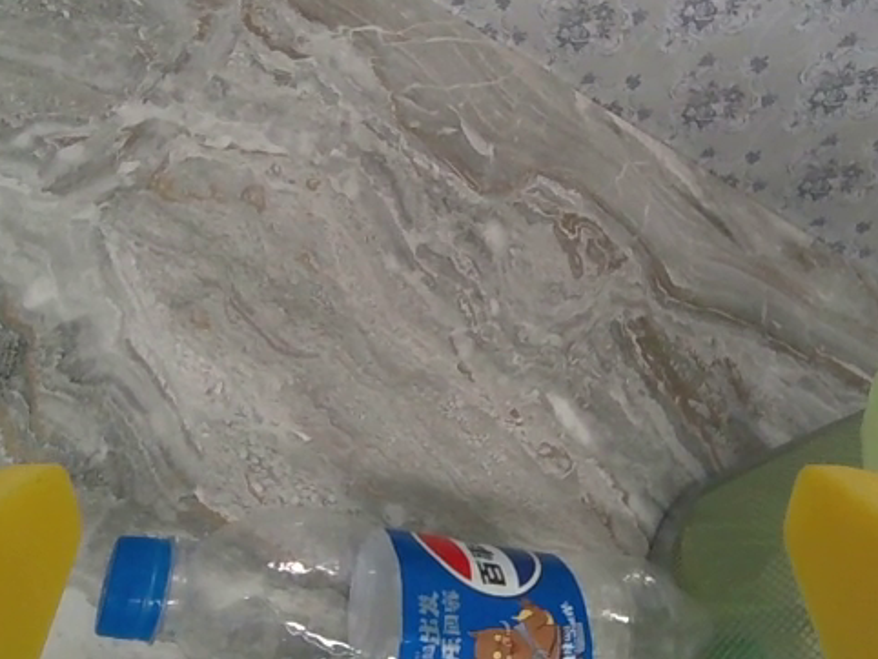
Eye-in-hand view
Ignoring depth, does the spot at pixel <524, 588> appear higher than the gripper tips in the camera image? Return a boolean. False.
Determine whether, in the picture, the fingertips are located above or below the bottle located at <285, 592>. Above.
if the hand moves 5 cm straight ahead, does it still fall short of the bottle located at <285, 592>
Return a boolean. True
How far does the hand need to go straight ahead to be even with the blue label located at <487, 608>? Approx. 10.1 cm.
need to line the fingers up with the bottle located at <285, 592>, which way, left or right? Left.
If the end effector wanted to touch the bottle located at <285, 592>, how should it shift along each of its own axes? Left: 5.6 cm, down: 17.4 cm, forward: 12.2 cm.
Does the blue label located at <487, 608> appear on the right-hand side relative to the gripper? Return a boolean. True
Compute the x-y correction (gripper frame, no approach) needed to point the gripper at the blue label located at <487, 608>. Right: 2.1 cm, down: 15.4 cm.
